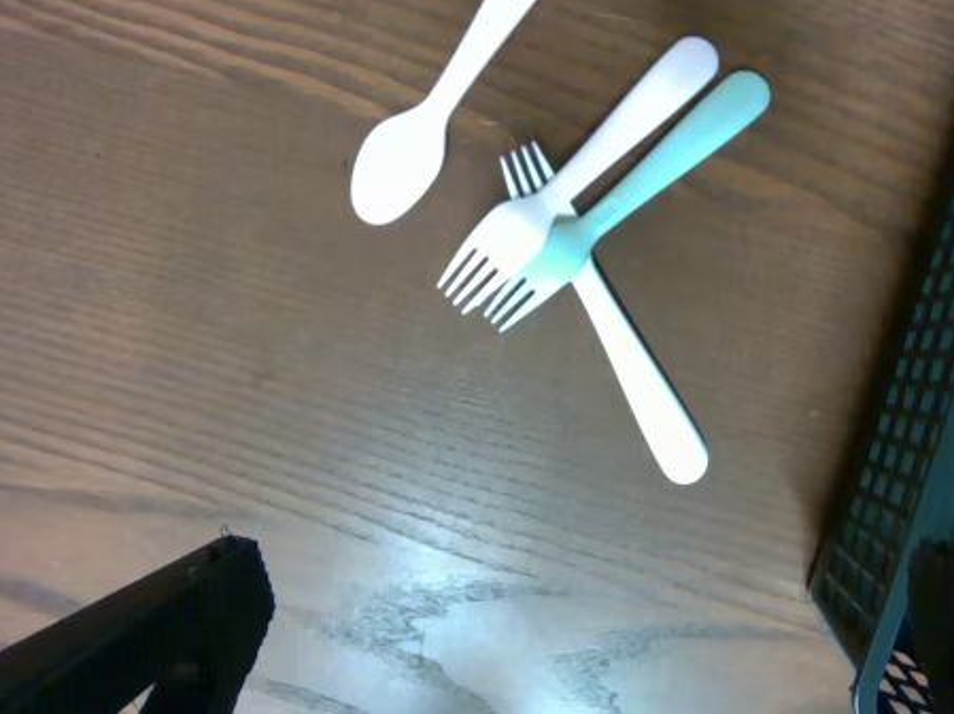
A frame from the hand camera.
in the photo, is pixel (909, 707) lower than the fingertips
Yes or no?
yes
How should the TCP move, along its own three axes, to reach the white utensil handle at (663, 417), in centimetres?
right by 3.7 / down by 9.6 / forward by 18.6
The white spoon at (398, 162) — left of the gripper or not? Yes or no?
yes
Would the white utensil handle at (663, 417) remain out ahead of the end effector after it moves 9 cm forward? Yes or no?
yes
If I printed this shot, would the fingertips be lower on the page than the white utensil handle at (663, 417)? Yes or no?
yes
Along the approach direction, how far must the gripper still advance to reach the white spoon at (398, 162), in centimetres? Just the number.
22.6
